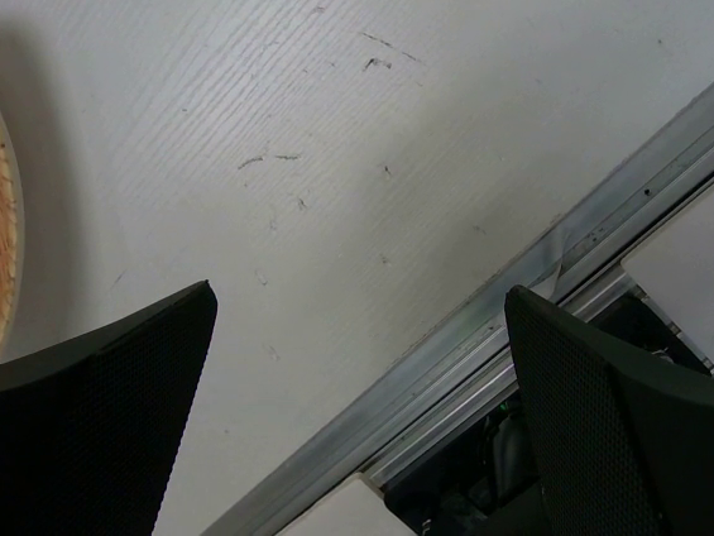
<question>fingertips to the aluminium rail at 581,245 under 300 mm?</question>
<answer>Yes</answer>
